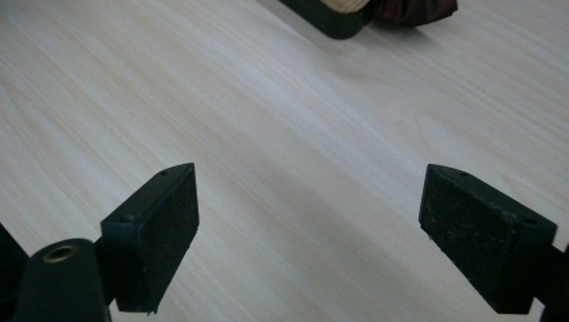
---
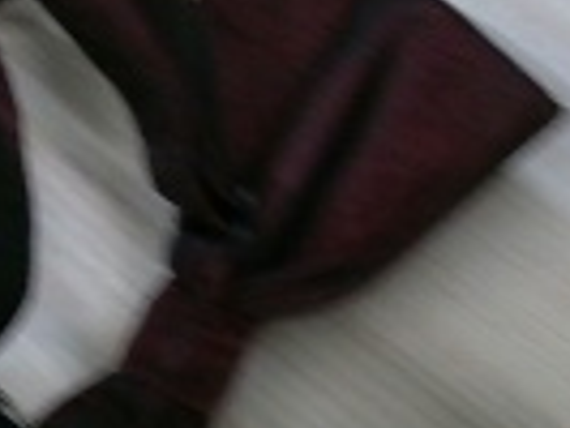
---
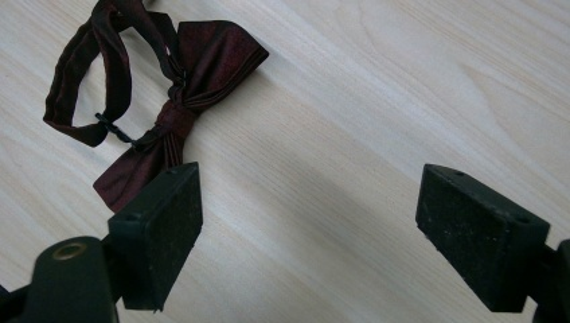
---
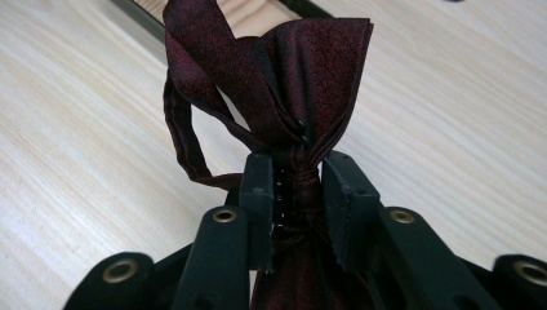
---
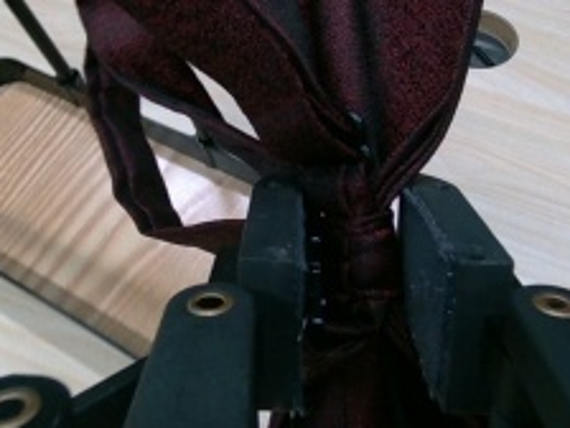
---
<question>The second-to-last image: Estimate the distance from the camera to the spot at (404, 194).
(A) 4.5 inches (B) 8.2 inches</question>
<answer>B</answer>
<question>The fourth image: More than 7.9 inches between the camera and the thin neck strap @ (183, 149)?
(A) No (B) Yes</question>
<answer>A</answer>
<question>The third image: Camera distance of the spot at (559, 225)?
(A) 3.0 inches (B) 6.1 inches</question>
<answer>B</answer>
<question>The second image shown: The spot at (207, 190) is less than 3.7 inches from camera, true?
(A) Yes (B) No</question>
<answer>B</answer>
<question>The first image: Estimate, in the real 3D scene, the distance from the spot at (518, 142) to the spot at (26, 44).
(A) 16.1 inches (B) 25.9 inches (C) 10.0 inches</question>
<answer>A</answer>
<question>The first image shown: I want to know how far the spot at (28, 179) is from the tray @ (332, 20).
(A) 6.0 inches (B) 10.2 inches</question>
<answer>B</answer>
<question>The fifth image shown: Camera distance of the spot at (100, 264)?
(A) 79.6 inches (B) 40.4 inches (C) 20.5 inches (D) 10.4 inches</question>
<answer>D</answer>
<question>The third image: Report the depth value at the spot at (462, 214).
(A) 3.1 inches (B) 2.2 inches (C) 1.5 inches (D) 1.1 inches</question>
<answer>A</answer>
